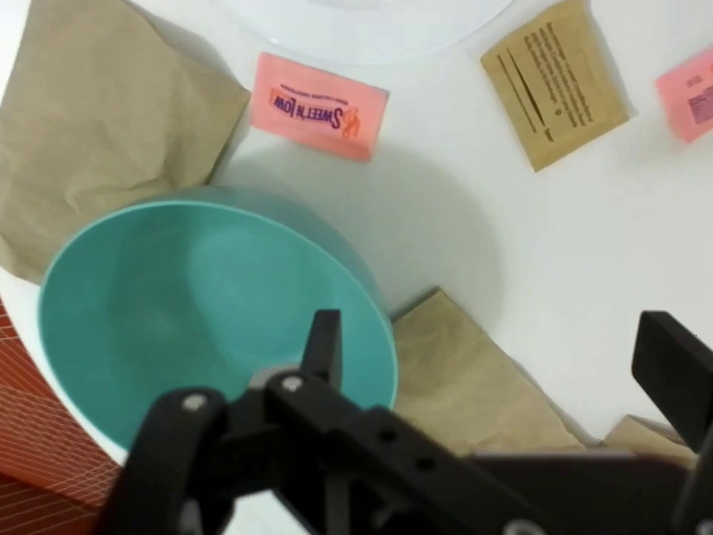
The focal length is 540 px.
<question>distance camera the point at [16, 141]
Round it. Use a full sentence.</question>
<answer>The distance from the camera to the point at [16, 141] is 28 cm.</answer>
<question>distance camera the point at [146, 435]
Round it. Use a full sentence.</question>
<answer>The distance from the camera to the point at [146, 435] is 10 cm.</answer>
<question>distance camera the point at [595, 214]
Round it. Use a full sentence.</question>
<answer>The distance from the camera to the point at [595, 214] is 27 cm.</answer>
<question>distance camera the point at [365, 211]
Round it. Use a full sentence.</question>
<answer>The distance from the camera to the point at [365, 211] is 29 cm.</answer>
<question>distance camera the point at [79, 177]
Round it. Use a full sentence.</question>
<answer>The distance from the camera to the point at [79, 177] is 29 cm.</answer>
<question>distance camera the point at [702, 432]
Round it. Use a full sentence.</question>
<answer>The distance from the camera to the point at [702, 432] is 12 cm.</answer>
<question>I want to know how far the point at [151, 330] is from the camera. Round it. Use a full sentence.</question>
<answer>Seen from the camera, the point at [151, 330] lies at a depth of 31 cm.</answer>
